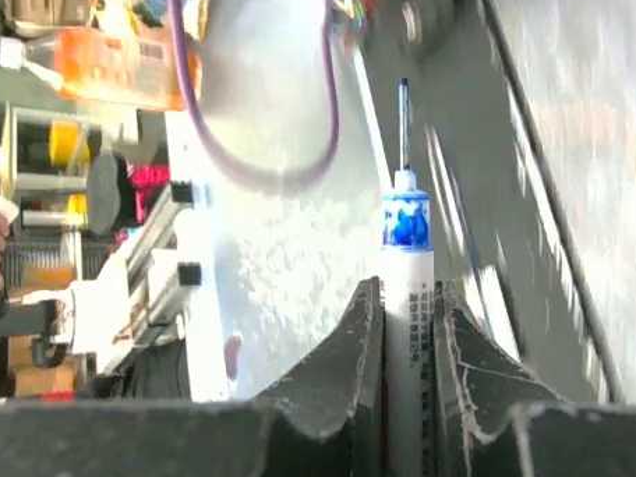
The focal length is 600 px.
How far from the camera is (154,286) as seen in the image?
775 mm

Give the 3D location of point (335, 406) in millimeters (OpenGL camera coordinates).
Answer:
(2, -21, -75)

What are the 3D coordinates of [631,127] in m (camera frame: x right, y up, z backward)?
(0.135, 0.048, -0.241)

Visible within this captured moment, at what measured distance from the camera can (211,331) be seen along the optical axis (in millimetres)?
674

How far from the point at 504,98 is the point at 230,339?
1.336ft

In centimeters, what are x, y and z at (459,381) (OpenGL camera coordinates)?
(2.0, -2.0, -8.3)

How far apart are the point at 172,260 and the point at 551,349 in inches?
22.90

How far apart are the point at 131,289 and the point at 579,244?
2.554 feet

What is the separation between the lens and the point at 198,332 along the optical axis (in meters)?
0.71

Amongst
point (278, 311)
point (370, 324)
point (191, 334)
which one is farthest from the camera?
point (191, 334)

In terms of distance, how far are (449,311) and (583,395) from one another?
184 millimetres

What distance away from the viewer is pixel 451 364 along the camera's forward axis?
0.09 m

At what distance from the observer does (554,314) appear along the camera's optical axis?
10.88 inches

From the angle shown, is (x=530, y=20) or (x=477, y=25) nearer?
(x=530, y=20)

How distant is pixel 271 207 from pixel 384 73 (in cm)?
19.1

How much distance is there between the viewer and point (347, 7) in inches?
17.43

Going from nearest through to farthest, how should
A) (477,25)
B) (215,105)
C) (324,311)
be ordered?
(477,25), (324,311), (215,105)

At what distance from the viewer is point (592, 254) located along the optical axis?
258 millimetres

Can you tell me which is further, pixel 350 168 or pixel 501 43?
pixel 350 168

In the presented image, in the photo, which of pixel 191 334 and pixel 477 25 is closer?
pixel 477 25

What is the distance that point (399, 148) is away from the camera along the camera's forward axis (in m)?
0.39

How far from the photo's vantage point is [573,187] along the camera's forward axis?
0.27m

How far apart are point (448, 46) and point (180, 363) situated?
21.84 inches
